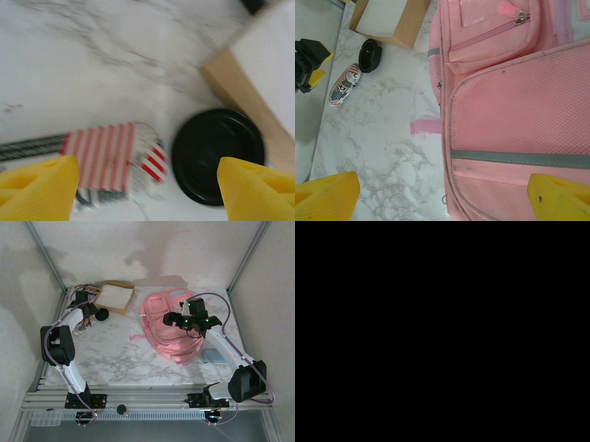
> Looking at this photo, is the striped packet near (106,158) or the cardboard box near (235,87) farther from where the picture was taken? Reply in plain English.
That would be the cardboard box.
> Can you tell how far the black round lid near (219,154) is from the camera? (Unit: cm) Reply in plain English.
It's about 17.1 cm away.
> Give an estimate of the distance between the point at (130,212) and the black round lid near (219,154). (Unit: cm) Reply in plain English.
I'd say 10.1 cm.
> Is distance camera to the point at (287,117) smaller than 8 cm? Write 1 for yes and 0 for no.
0
